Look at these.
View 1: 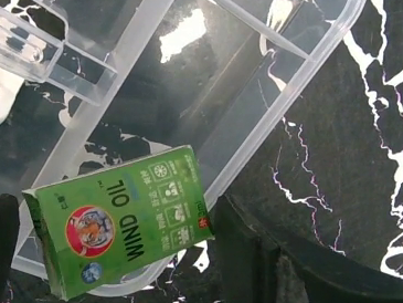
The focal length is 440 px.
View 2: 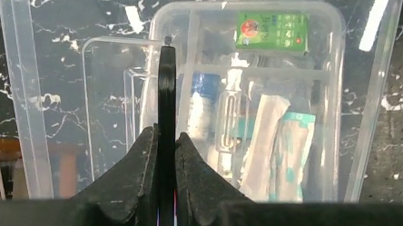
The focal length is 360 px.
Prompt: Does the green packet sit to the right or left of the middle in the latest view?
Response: Right

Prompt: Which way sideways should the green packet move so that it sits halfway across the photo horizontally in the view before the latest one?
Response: Right

